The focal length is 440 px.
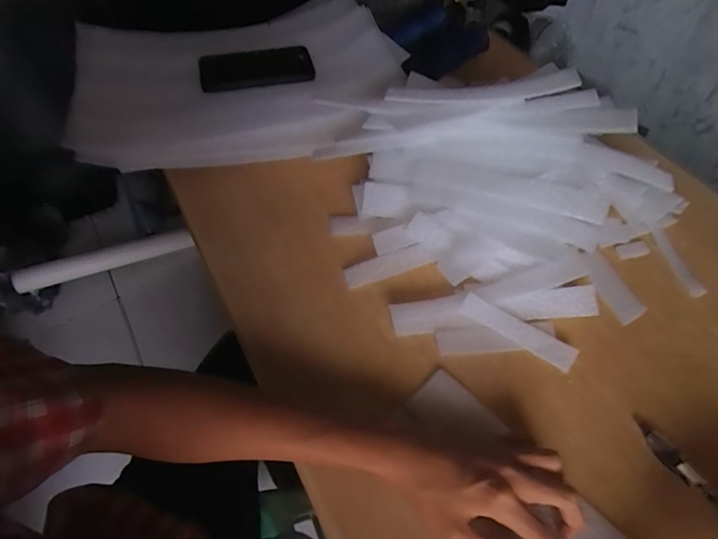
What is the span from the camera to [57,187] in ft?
4.62

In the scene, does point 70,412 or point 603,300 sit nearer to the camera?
point 70,412

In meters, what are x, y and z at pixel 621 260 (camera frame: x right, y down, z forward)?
(0.288, -0.010, 0.493)

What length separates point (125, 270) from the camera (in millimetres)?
1324

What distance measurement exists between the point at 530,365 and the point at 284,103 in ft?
1.44

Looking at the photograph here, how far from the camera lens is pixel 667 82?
109.5 cm

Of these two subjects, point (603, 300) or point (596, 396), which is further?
point (603, 300)

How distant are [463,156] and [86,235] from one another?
1.48 meters

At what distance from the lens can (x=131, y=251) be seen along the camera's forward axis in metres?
1.31

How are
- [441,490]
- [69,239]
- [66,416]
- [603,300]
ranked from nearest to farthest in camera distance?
[66,416] < [441,490] < [603,300] < [69,239]

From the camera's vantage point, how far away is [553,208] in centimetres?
44.8

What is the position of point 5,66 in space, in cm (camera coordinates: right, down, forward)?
(-82.4, -47.2, 102.6)

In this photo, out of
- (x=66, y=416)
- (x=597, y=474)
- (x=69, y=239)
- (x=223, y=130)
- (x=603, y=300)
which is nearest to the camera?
(x=66, y=416)

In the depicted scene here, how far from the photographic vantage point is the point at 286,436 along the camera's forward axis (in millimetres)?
351

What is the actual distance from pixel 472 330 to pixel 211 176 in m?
0.35

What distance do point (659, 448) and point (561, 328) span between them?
0.12 metres

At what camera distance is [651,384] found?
41.6 cm

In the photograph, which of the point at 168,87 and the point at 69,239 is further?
the point at 69,239

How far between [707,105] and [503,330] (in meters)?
1.02

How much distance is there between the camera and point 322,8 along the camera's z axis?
691mm

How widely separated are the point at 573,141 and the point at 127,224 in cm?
147.4

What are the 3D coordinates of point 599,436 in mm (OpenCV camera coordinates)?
(212, 147, 396)

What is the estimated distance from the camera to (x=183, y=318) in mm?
1424
